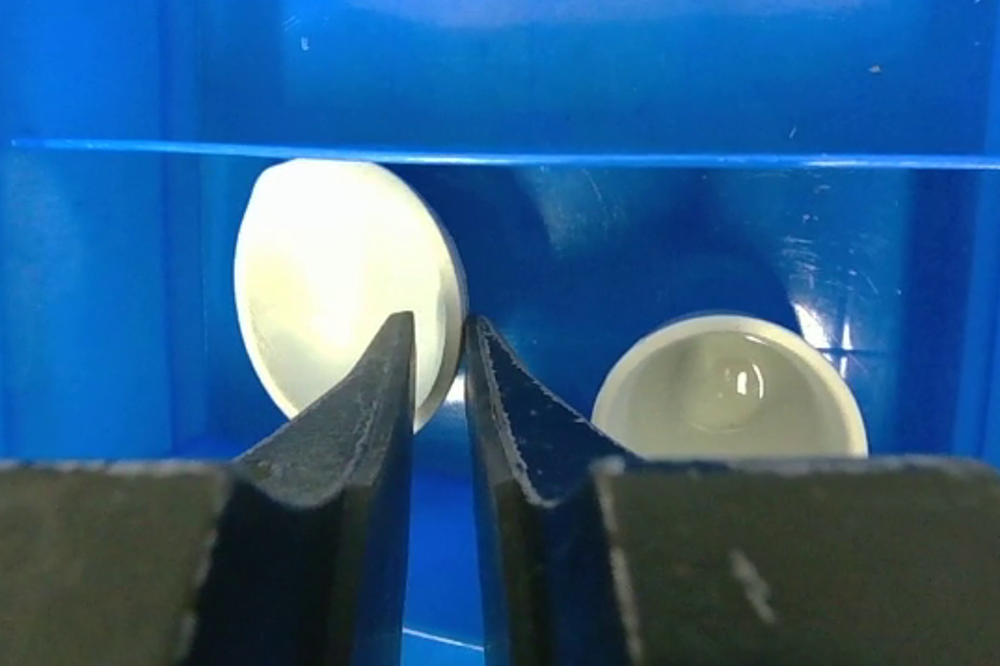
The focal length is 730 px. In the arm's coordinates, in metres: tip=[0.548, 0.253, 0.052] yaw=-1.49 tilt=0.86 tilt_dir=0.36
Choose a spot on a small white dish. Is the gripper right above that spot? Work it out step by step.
Small white dish: at (339, 248)
Spot straight below the gripper: (447, 328)
Offset right in the image ≈ -0.028 m
Offset up in the image ≈ 0.016 m
Image right, in the arm's axes = (cos(yaw), sin(yaw)) = (cos(-1.49), sin(-1.49)) = (0.081, -0.997)
Image up, in the arm's axes = (-sin(yaw), cos(yaw)) = (0.997, 0.081)
Move = offset right × image right + offset up × image up = -0.028 × (0.081, -0.997) + 0.016 × (0.997, 0.081) = (0.014, 0.029) m
New position = tip + move = (0.548, 0.253) + (0.014, 0.029) = (0.562, 0.282) m
Length of the move = √(0.014² + 0.029²) = 0.032 m
Lined up (within 0.02 m)? 0.032 ≥ 0.02, so no
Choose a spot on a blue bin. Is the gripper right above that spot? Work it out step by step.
Blue bin: at (697, 47)
Spot straight below the gripper: (447, 328)
Offset right in the image ≈ 0.050 m
Offset up in the image ≈ 0.058 m
Image right, in the arm's axes = (cos(yaw), sin(yaw)) = (cos(-1.49), sin(-1.49)) = (0.081, -0.997)
Image up, in the arm's axes = (-sin(yaw), cos(yaw)) = (0.997, 0.081)
Move = offset right × image right + offset up × image up = 0.050 × (0.081, -0.997) + 0.058 × (0.997, 0.081) = (0.062, -0.045) m
New position = tip + move = (0.548, 0.253) + (0.062, -0.045) = (0.610, 0.208) m
Length of the move = √(0.062² + (-0.045)²) = 0.077 m
Lined up (within 0.02 m)? 0.077 ≥ 0.02, so no
